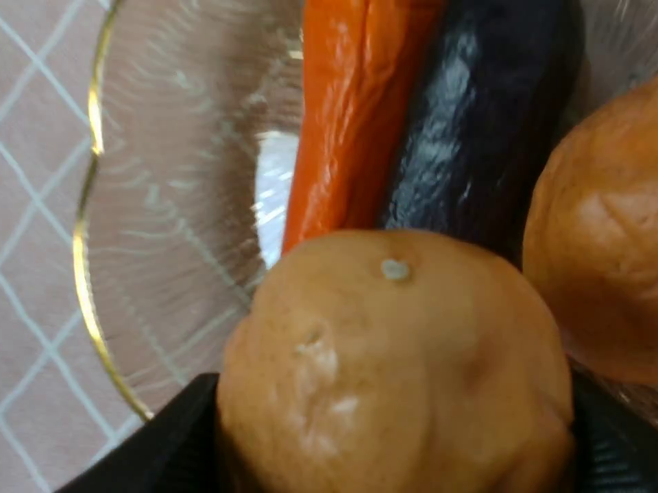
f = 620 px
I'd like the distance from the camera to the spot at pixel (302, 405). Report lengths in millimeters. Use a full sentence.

The range from the camera to the spot at pixel (302, 405) is 82mm.

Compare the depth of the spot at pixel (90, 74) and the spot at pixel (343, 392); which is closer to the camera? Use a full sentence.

The spot at pixel (90, 74) and the spot at pixel (343, 392) differ in depth, and the closer of them is the spot at pixel (343, 392).

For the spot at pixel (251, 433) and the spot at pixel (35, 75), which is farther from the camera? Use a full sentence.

Comparing the spot at pixel (251, 433) with the spot at pixel (35, 75), the object at greater depth is the spot at pixel (35, 75).

